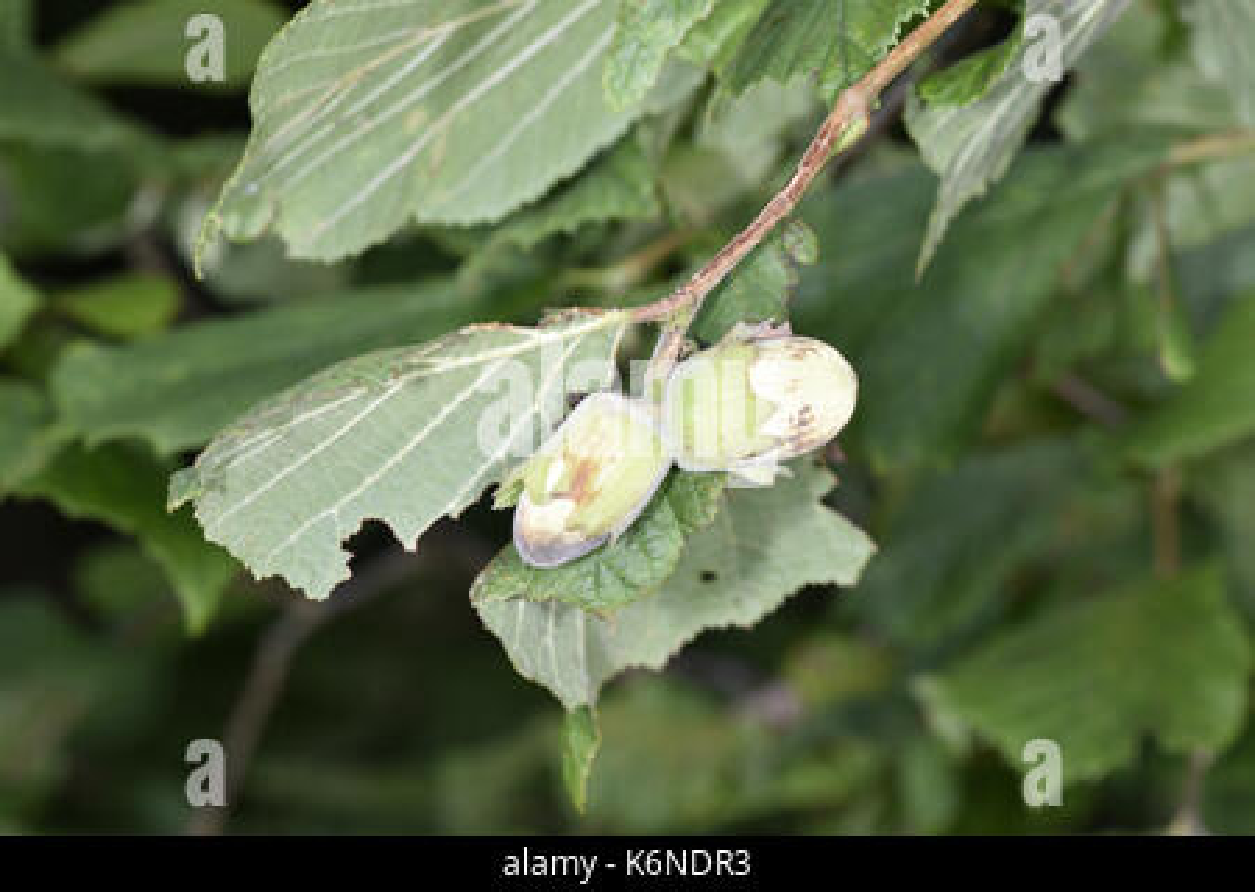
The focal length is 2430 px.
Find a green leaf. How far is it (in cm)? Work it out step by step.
Location: (389, 441)
Endpoints: (204, 531), (623, 330)
Size in the image = √((623 - 204)² + (531 - 330)²) = 465 px
Actual size ≈ 5.6 cm
Distance from the camera = focal length · actual size / size in the image = 2430 · 5.6 / 465 = 29.3 cm
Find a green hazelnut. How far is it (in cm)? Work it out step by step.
Location: (757, 402)
Endpoints: (662, 427), (854, 377)
Size in the image = √((854 - 662)² + (427 - 377)²) = 198 px
Actual size ≈ 2.3 cm
Distance from the camera = focal length · actual size / size in the image = 2430 · 2.3 / 198 = 28.2 cm
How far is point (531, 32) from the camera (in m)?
0.346
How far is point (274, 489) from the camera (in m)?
0.294
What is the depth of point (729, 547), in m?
0.341
